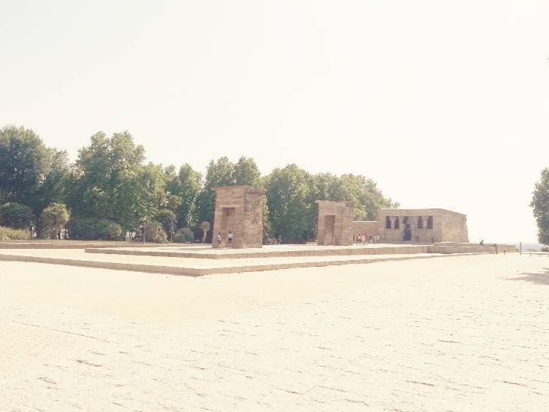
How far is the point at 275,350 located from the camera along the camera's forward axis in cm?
476

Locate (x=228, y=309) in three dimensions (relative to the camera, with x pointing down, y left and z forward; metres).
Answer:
(1.71, 0.76, 7.27)

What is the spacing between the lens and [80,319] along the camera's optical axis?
619 cm

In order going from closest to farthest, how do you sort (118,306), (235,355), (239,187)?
(235,355) < (118,306) < (239,187)

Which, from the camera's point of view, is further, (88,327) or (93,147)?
(93,147)

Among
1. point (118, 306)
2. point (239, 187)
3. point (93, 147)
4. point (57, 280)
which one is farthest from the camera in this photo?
point (93, 147)

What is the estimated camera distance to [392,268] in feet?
57.6

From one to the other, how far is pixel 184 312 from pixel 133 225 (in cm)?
3739

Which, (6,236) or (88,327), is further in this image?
(6,236)

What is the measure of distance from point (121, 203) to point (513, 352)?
40832 mm

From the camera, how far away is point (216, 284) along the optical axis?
1014cm

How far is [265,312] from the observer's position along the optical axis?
23.0ft

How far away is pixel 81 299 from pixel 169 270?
446 cm

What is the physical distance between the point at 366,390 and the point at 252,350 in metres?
1.52

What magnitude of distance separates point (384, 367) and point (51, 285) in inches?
314

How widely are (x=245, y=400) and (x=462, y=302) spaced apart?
647cm

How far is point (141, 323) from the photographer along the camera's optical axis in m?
6.03

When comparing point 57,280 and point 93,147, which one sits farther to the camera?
point 93,147

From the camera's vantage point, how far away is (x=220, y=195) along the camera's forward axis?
86.8ft

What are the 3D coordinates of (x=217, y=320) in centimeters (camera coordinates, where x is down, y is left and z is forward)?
(165, 82, 634)

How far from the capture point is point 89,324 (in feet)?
19.5

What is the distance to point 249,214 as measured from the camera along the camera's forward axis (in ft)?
82.6

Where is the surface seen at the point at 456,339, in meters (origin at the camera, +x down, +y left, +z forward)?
(1.65, -2.25, 5.43)
